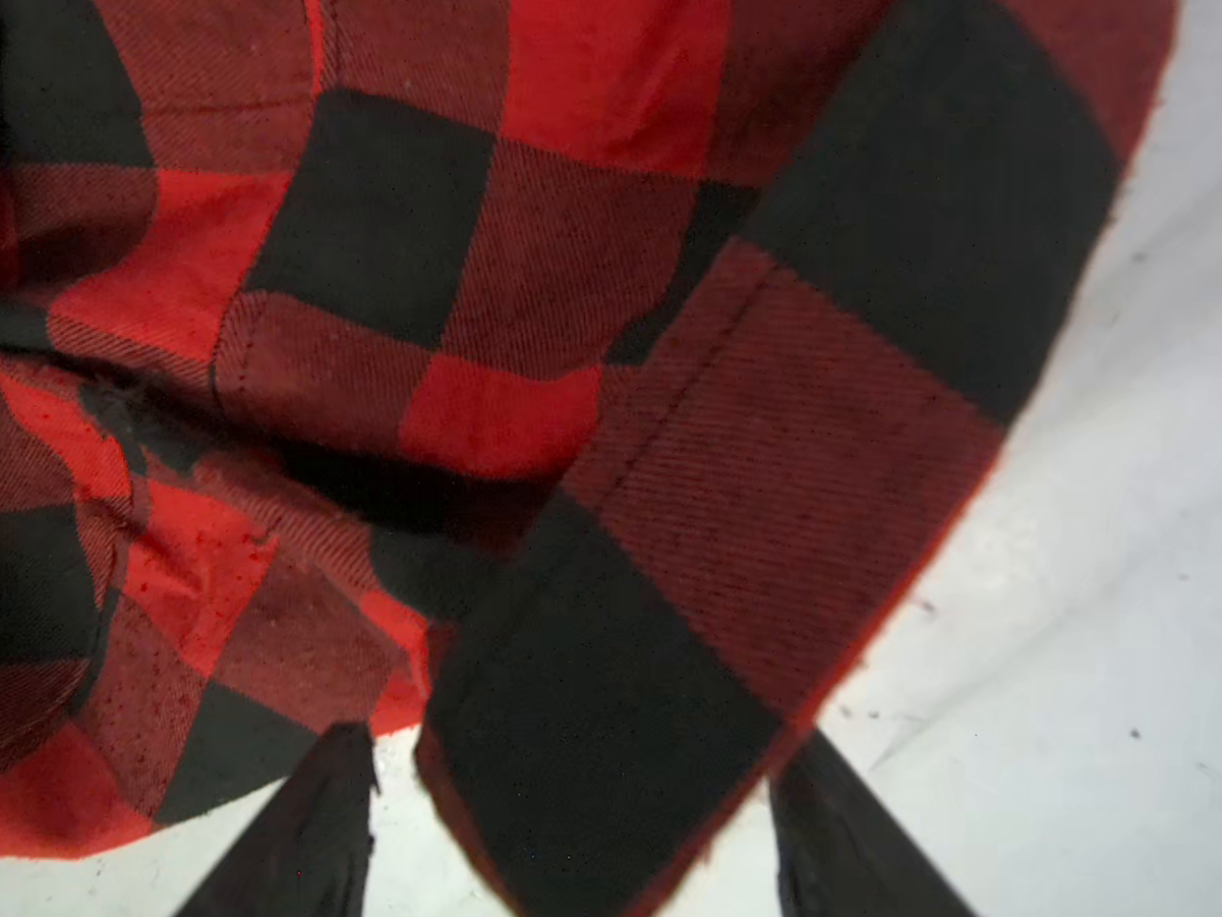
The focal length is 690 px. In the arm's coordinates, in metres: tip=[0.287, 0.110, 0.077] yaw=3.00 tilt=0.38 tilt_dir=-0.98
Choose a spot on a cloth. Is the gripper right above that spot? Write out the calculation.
Cloth: pixel (346, 237)
Going straight down, the gripper lands at: (557, 756)
Error right in the image ≈ -0.054 m
Error up in the image ≈ 0.065 m
Image right, in the arm's axes = (cos(yaw), sin(yaw)) = (cos(3.00), sin(3.00)) = (-0.990, 0.141)
Image up, in the arm's axes = (-sin(yaw), cos(yaw)) = (-0.141, -0.990)
Move = error right * image right + error up * image up = -0.054 * (-0.990, 0.141) + 0.065 * (-0.141, -0.990) = (0.044, -0.072) m
Goal = tip + move = (0.287, 0.110) + (0.044, -0.072) = (0.331, 0.038) m
Distance to move = sqrt(0.044^2 + (-0.072)^2) = 0.084 m
Lined up (within 0.02 m)? 0.084 >= 0.02, so no
